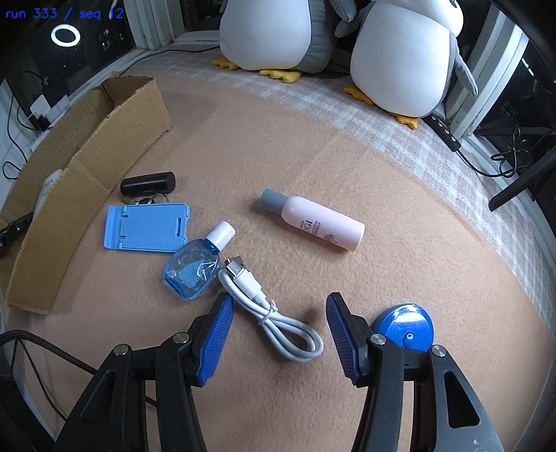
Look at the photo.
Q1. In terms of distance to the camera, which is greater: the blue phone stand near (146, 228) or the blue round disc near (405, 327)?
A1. The blue phone stand.

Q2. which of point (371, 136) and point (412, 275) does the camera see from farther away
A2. Point (371, 136).

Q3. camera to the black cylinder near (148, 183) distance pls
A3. 14.7 centimetres.

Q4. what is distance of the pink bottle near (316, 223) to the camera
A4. 13.3 centimetres.

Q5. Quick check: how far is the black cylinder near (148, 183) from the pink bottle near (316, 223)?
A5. 13.5 centimetres.

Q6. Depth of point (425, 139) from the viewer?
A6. 19.9 centimetres.

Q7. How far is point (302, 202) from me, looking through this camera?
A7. 13.6 centimetres.

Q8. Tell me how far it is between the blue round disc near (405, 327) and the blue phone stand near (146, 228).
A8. 19.3 centimetres.

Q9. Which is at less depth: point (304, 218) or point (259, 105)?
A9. Point (304, 218).

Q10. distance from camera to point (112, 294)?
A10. 12.8 centimetres.

